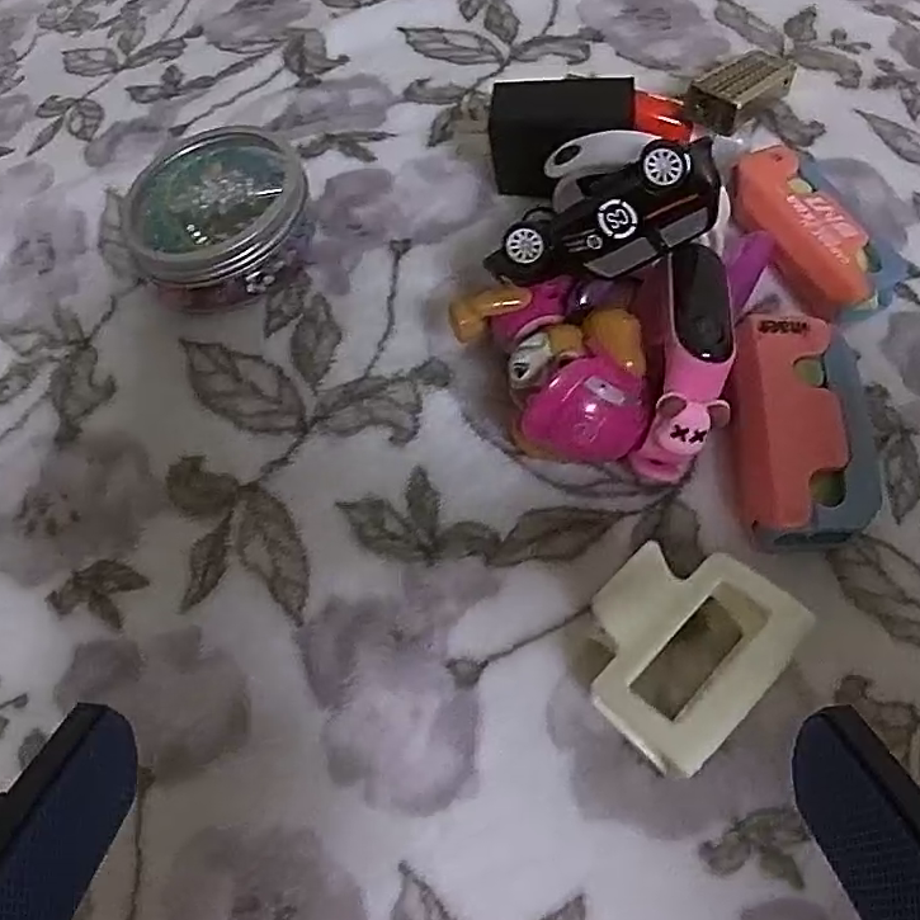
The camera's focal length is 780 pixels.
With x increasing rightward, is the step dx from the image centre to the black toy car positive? yes
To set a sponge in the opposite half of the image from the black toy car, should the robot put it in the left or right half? left
